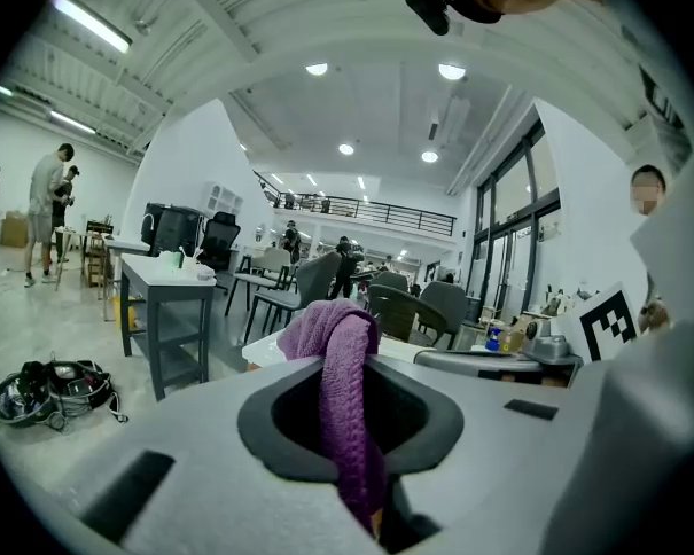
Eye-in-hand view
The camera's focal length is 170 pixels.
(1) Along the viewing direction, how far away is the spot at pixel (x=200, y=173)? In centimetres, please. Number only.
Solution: 229.4
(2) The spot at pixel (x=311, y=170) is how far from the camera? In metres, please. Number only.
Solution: 6.079
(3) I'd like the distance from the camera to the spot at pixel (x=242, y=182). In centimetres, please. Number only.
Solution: 351.7
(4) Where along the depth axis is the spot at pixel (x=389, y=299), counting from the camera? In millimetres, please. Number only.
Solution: 897
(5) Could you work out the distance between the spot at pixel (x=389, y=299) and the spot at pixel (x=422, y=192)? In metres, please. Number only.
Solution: 6.236
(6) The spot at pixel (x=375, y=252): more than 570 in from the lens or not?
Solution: nope
